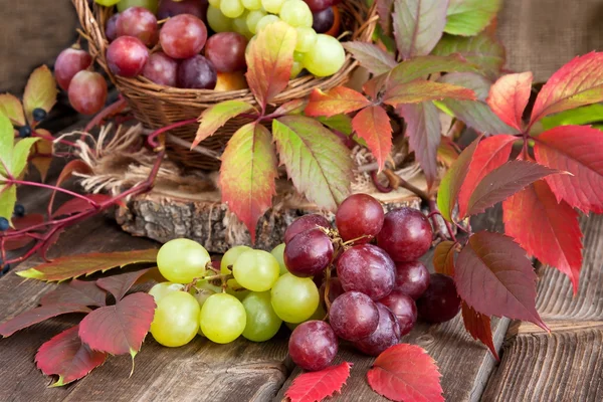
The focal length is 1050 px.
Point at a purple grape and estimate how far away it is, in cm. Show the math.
Position in the image: (367, 270)
Edges: (340, 257), (394, 284)
Size in pixels = sqrt((394 - 340)^2 + (284 - 257)^2) = 60 px
Real size: about 2.5 cm
Depth = focal length * real size / size in pixels = 1050 * 2.5 / 60 = 43.8 cm
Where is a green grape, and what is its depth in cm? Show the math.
Position in the image: (176, 320)
Edges: (165, 345), (186, 292)
Size in pixels = sqrt((186 - 165)^2 + (345 - 292)^2) = 57 px
Real size: about 2.4 cm
Depth = focal length * real size / size in pixels = 1050 * 2.4 / 57 = 44.2 cm
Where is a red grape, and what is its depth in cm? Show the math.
Position in the image: (405, 234)
Edges: (392, 258), (418, 210)
Size in pixels = sqrt((418 - 392)^2 + (258 - 210)^2) = 55 px
Real size: about 2.4 cm
Depth = focal length * real size / size in pixels = 1050 * 2.4 / 55 = 45.8 cm
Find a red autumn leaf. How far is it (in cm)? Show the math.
Position in the image: (87, 264)
Edges: (18, 274), (156, 253)
Size in pixels = sqrt((156 - 18)^2 + (274 - 253)^2) = 140 px
Real size: about 6.6 cm
Depth = focal length * real size / size in pixels = 1050 * 6.6 / 140 = 49.5 cm
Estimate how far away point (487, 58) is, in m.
0.590
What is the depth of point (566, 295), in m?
0.504
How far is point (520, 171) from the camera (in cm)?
42.4
